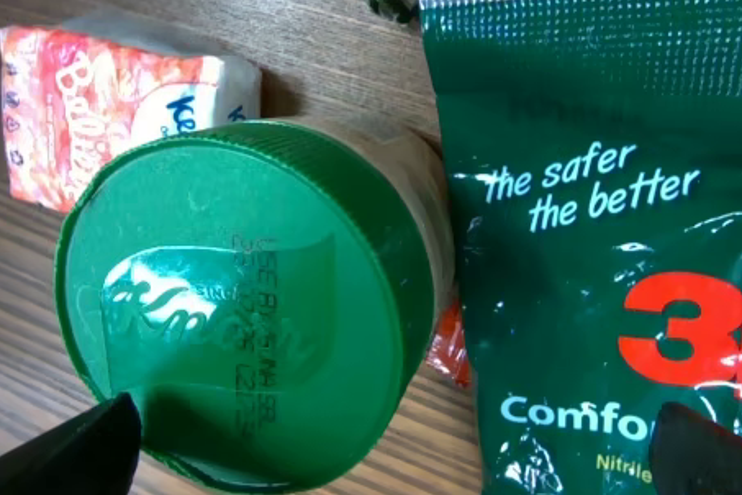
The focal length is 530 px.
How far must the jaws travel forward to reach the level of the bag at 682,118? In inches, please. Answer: About 1.3 inches.
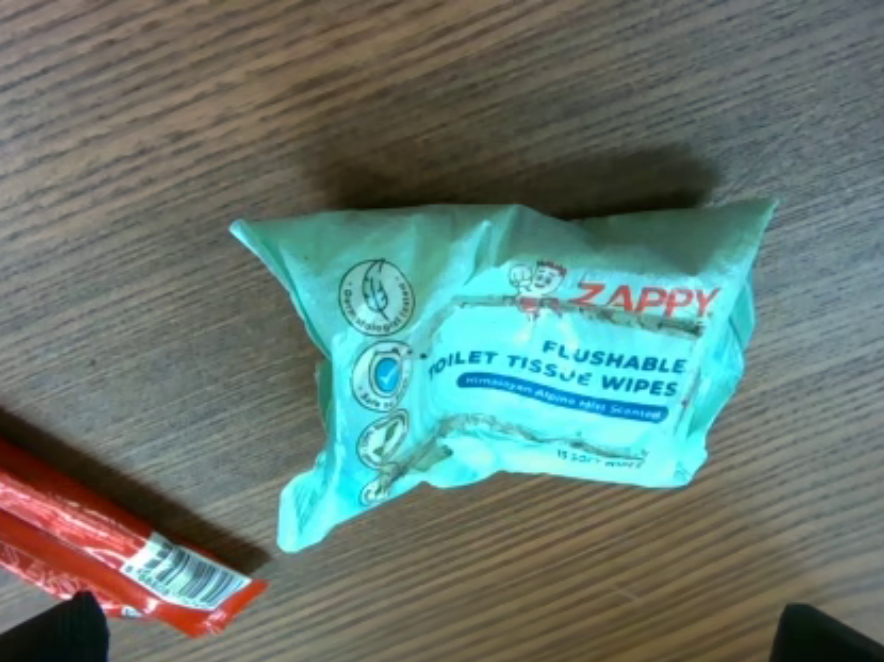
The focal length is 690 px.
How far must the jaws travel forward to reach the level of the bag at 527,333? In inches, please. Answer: About 2.6 inches.
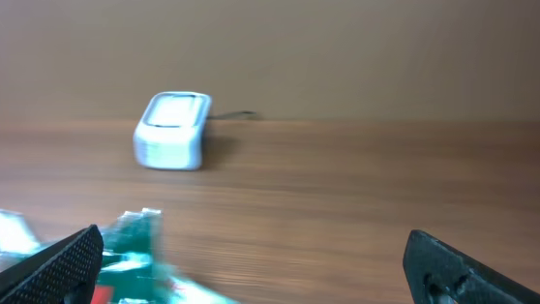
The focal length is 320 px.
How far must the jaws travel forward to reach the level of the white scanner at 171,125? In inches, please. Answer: About 14.8 inches.
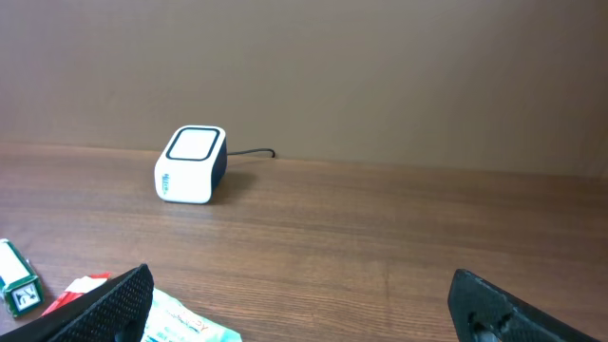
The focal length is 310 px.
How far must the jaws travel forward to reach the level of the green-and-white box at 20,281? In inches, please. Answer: About 5.5 inches.
